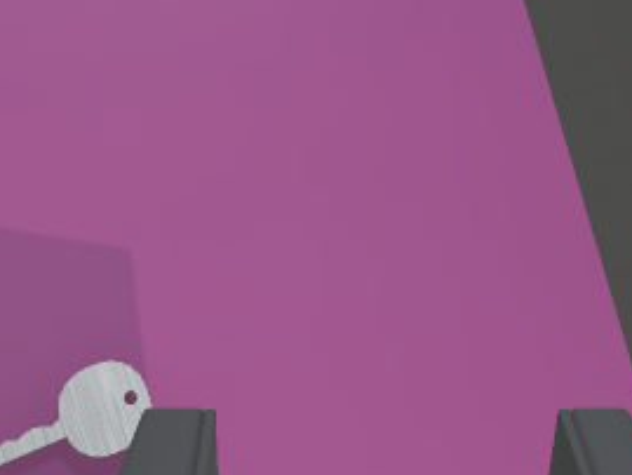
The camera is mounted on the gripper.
[INFO] nearer of the spot at (304, 142) and the key @ (83, 417): key @ (83, 417)
[INFO] the key @ (83, 417) ↔ the spot at (19, 10) distance (millimetres): 132
[INFO] the spot at (59, 389) depth value (millimetres): 281
[INFO] viewer distance to the spot at (332, 292) (millimetres): 316
